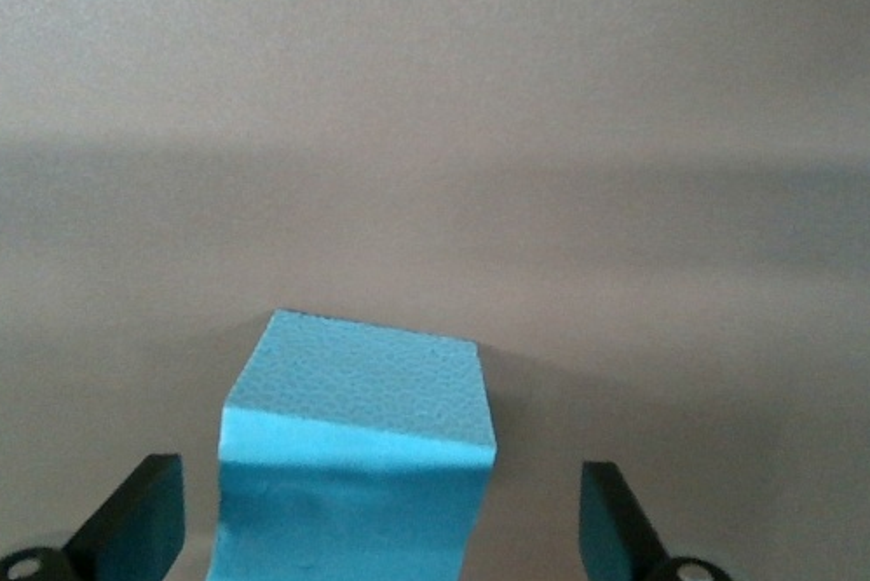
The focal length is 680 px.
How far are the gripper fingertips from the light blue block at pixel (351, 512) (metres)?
0.020

